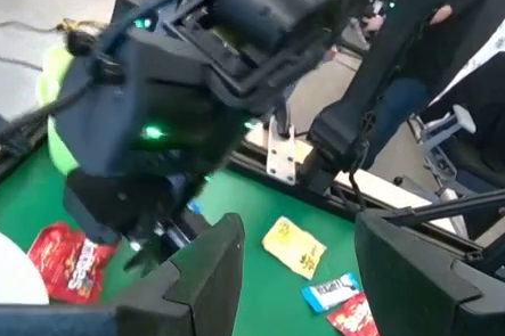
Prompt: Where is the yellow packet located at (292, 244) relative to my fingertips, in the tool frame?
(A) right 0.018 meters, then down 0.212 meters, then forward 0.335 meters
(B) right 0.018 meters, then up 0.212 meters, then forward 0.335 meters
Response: (A)

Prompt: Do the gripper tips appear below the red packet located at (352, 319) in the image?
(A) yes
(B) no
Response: (B)

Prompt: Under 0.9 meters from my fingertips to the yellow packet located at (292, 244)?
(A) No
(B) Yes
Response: (B)

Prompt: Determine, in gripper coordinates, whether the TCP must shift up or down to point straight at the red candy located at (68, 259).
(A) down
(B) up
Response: (A)

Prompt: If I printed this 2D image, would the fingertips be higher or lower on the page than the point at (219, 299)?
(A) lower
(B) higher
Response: (B)

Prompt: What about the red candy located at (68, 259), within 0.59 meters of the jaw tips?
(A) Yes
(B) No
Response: (A)

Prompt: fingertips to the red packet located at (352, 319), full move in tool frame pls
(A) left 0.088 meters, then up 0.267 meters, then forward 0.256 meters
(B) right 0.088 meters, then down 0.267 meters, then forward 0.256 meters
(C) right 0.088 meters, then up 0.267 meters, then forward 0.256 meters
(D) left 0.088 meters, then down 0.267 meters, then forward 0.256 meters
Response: (B)

